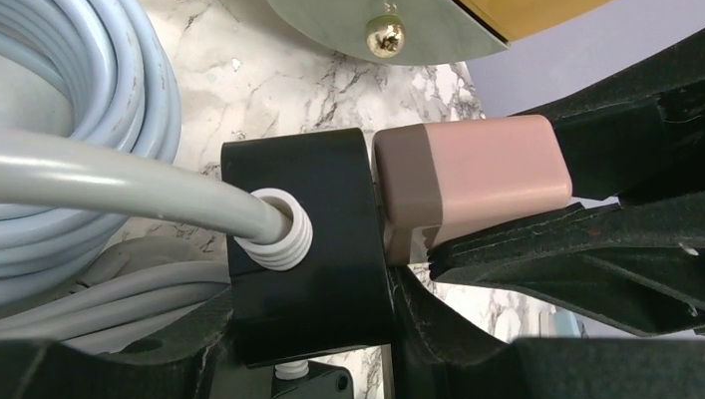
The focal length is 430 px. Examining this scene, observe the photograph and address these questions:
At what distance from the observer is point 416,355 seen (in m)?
0.067

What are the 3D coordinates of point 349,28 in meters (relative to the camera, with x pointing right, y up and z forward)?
(-0.002, 0.098, 0.248)

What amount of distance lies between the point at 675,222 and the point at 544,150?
3.2cm

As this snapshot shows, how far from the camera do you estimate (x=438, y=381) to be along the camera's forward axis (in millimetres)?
51

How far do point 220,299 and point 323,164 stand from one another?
40mm

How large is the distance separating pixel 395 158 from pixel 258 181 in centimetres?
3.2

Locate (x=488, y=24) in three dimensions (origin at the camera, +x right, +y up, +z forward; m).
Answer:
(0.086, 0.110, 0.273)

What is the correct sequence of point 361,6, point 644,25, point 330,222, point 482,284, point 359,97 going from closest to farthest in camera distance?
point 330,222, point 482,284, point 361,6, point 359,97, point 644,25

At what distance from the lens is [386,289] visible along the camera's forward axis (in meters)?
0.088

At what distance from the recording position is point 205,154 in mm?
209

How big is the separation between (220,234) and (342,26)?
133 millimetres

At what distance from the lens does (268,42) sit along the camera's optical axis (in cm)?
25.6

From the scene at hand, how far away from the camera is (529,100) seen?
0.524m

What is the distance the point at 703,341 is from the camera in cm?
3.5

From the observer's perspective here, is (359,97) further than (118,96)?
Yes

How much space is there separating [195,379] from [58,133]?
14.6 cm

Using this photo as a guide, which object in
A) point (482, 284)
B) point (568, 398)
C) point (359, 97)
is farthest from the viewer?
point (359, 97)

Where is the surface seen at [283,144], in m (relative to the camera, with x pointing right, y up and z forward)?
(-0.015, 0.012, 0.092)

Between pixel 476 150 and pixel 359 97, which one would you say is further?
pixel 359 97

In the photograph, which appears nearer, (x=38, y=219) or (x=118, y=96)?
(x=38, y=219)

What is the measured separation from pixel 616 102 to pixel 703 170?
43 mm

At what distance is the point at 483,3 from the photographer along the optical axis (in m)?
0.245

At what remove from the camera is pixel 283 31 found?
0.269 m
